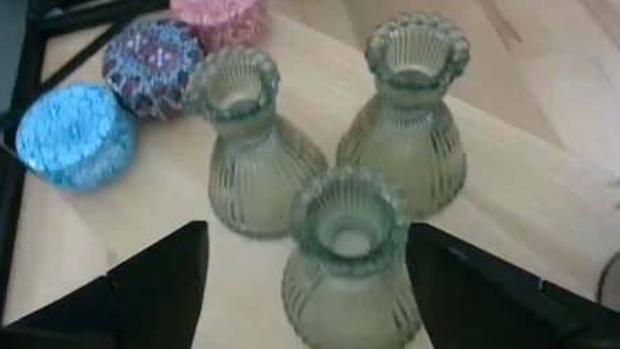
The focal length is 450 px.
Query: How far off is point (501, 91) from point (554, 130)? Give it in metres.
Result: approximately 0.059 metres
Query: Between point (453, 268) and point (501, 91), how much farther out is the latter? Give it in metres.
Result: approximately 0.361 metres
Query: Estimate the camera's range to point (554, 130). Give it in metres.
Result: approximately 0.423 metres
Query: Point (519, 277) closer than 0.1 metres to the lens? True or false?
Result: true
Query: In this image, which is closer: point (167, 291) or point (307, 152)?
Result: point (167, 291)
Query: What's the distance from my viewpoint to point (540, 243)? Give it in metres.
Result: approximately 0.227 metres
